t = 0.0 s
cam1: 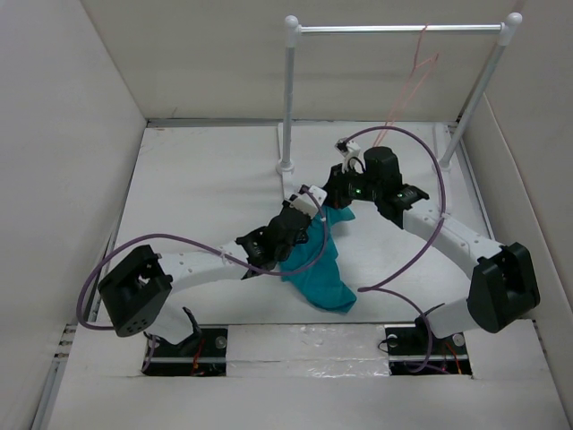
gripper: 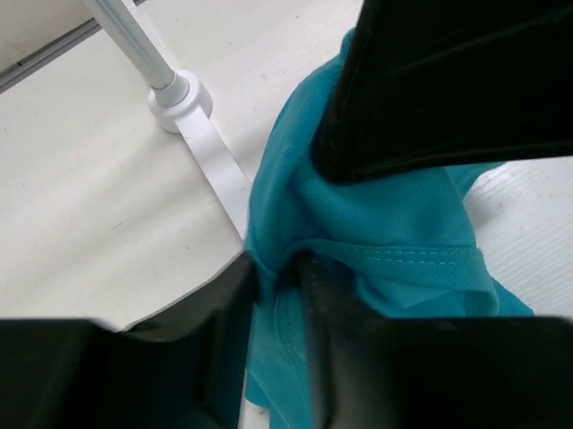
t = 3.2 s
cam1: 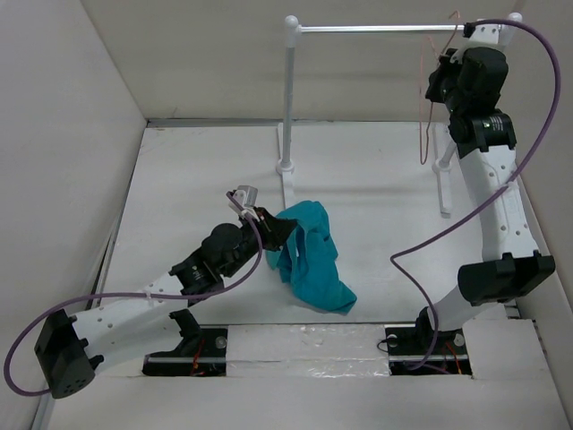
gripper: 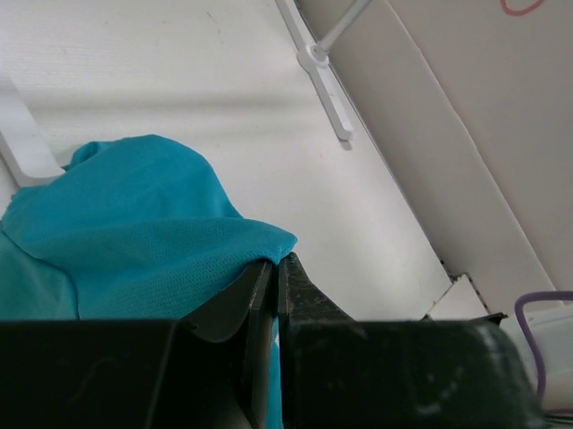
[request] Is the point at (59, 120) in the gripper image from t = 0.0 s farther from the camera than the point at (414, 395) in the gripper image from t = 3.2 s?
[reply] yes
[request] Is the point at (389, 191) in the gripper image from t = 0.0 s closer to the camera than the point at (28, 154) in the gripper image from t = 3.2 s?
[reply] yes
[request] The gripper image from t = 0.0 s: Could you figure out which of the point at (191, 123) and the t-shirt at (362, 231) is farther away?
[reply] the point at (191, 123)
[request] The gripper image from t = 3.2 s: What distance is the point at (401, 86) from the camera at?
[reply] 72.9 cm
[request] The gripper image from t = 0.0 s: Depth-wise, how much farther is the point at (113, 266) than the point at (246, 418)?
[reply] 7.4 cm
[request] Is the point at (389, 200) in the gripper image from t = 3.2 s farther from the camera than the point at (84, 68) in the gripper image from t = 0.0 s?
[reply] yes
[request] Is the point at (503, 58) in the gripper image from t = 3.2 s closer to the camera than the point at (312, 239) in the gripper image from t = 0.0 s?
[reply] no
